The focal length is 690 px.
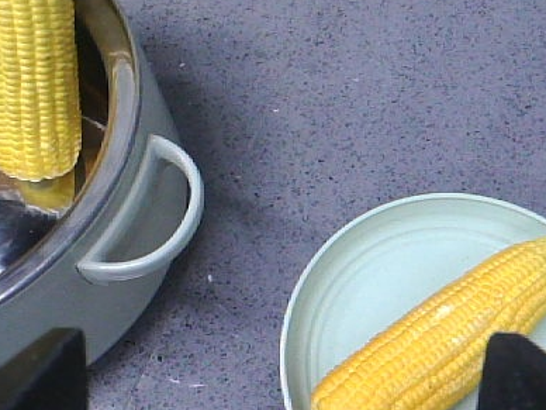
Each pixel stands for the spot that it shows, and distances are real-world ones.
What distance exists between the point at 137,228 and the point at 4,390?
0.767 ft

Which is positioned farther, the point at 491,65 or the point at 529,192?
the point at 491,65

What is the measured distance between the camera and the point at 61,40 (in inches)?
13.51

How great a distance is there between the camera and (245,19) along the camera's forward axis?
51.4 cm

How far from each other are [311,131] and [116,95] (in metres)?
0.17

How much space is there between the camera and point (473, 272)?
1.225 ft

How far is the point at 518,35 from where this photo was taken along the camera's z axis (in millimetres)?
499

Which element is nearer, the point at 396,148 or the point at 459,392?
the point at 459,392

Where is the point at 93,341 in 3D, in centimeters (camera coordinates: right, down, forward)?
(-9.1, 6.9, 35.7)

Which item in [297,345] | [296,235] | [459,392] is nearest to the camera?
[459,392]

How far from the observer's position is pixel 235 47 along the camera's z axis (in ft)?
1.65

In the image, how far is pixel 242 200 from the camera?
447mm

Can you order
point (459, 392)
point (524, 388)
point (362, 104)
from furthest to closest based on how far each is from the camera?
point (362, 104), point (459, 392), point (524, 388)

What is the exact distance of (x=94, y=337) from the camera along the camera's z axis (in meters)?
0.35

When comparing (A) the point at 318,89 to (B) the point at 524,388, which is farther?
(A) the point at 318,89

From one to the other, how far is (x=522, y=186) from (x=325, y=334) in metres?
0.16

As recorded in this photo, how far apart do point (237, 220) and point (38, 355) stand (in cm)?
33.7

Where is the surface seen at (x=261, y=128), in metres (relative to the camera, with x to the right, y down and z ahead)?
(-0.008, -0.051, 0.471)

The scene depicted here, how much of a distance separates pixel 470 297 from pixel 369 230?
0.08 meters

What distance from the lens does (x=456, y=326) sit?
0.35m

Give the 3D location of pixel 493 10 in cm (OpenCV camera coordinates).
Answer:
(16.1, -14.2, 51.0)

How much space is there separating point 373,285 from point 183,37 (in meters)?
0.23

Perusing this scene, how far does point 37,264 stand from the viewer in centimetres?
28.9
